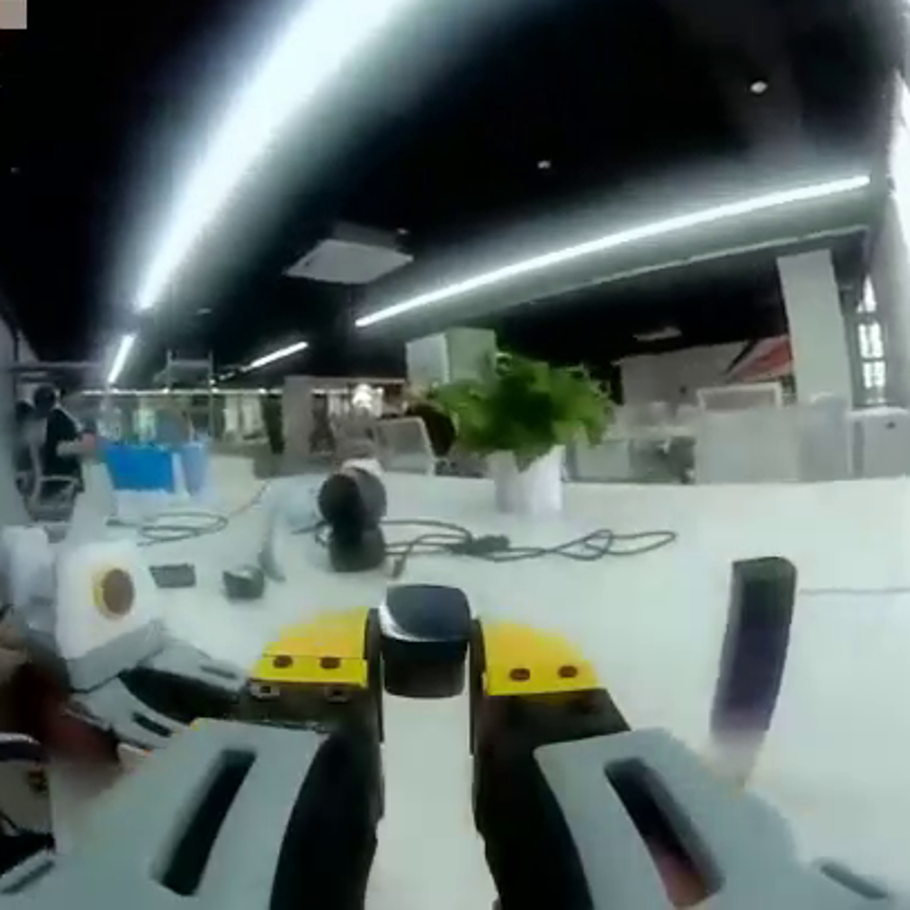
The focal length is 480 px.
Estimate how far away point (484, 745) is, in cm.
5.7
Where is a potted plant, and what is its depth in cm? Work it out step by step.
Position in the image: (519, 412)
Edges: (485, 456), (594, 383)
Span in the image = √((594 − 485)² + (456 − 383)²) = 131 px
Real span ≈ 26.1 cm
Depth = focal length × real span ÷ span in the image = 480 × 26.1 ÷ 131 = 95.6 cm
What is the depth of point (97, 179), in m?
2.388
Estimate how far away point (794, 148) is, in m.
2.380
